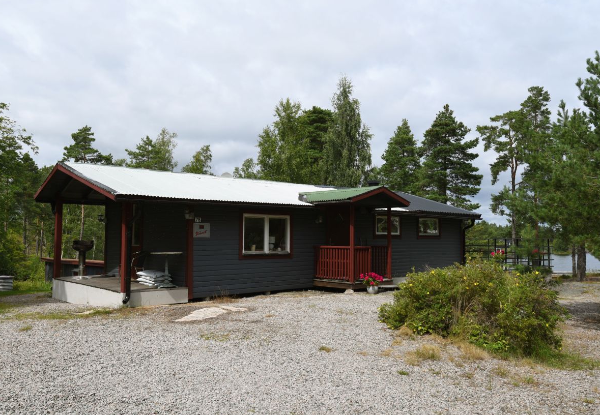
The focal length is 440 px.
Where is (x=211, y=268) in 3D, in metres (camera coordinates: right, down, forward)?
(-2.08, 1.43, 10.41)

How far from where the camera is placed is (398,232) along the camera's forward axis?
14.6 meters

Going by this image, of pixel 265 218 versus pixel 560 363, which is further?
pixel 265 218

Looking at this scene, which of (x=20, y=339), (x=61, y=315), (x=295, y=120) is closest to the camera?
(x=20, y=339)

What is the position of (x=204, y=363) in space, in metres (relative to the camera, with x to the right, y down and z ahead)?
(-1.12, 1.82, 5.16)

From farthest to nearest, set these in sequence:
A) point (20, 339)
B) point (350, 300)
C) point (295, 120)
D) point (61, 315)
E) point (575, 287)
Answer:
1. point (295, 120)
2. point (575, 287)
3. point (350, 300)
4. point (61, 315)
5. point (20, 339)

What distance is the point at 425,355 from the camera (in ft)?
18.2

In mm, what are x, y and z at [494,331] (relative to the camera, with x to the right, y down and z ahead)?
(2629, 1683, 6057)

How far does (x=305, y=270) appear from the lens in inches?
486

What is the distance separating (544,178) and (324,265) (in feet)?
19.3

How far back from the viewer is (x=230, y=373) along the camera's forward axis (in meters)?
4.80

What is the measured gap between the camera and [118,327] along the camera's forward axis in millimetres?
7185

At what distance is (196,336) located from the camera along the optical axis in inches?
256

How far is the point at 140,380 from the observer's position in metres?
4.54

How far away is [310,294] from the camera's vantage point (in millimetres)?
11650

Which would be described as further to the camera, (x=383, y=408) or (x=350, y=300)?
(x=350, y=300)

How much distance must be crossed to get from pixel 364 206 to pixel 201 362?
8.85 m

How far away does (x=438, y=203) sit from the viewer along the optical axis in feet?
57.4

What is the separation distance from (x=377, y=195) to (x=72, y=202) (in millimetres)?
8636

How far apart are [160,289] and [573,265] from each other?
2433 centimetres

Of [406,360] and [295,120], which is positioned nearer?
[406,360]

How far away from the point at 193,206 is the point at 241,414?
696cm

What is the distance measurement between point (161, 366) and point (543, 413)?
3.85m
